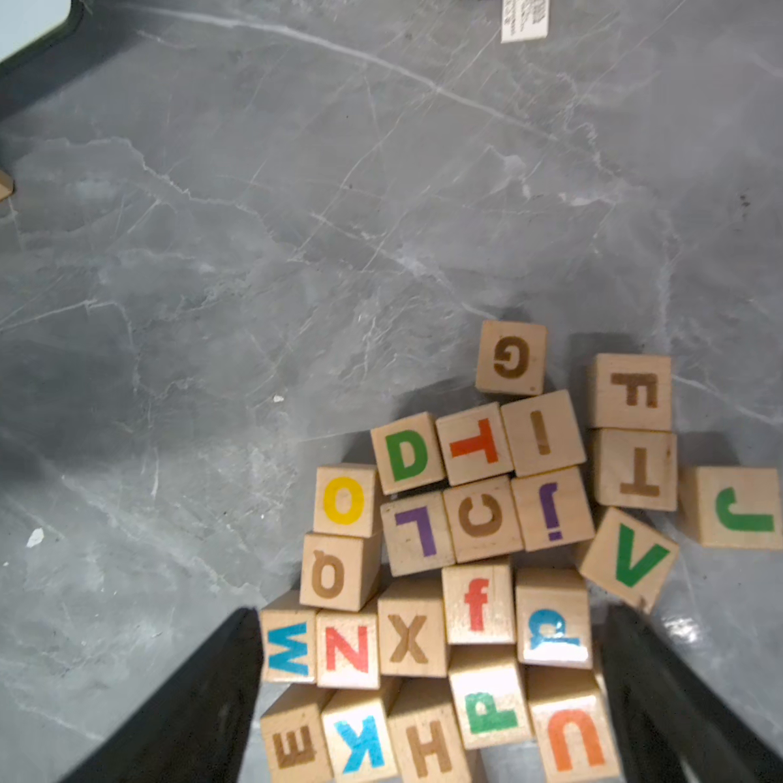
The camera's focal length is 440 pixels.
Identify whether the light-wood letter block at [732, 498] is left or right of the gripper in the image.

right

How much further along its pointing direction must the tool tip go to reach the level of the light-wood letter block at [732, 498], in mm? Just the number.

72

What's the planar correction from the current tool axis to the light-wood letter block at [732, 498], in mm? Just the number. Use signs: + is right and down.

[123, 26]

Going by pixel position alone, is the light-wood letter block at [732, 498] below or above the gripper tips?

above

